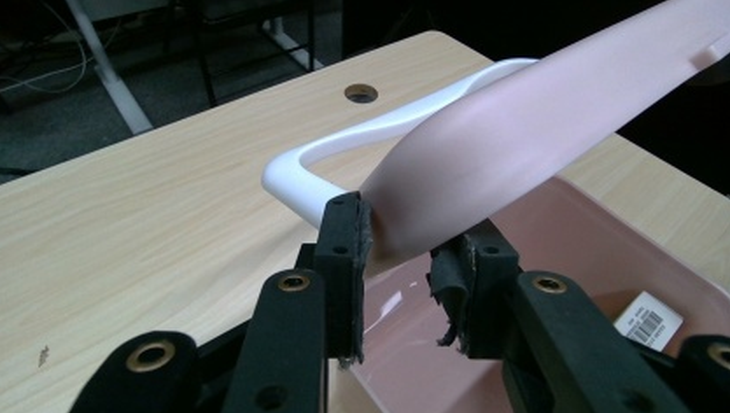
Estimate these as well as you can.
the lid @ (536, 128) distance to camera ... 3 in
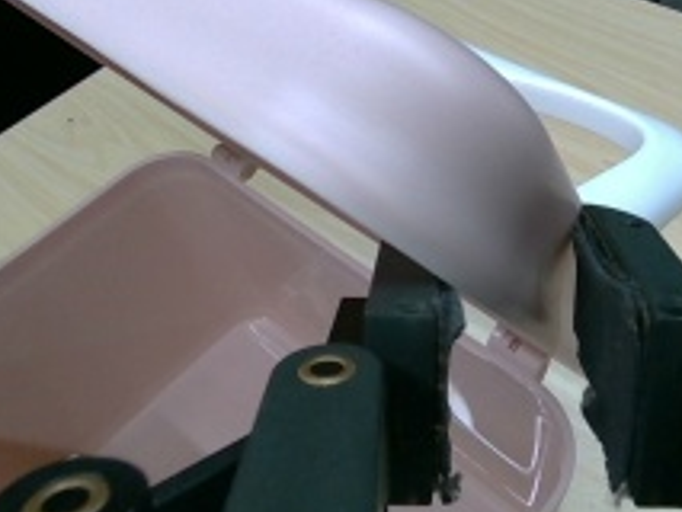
the lid @ (257, 40) distance to camera ... 3 in
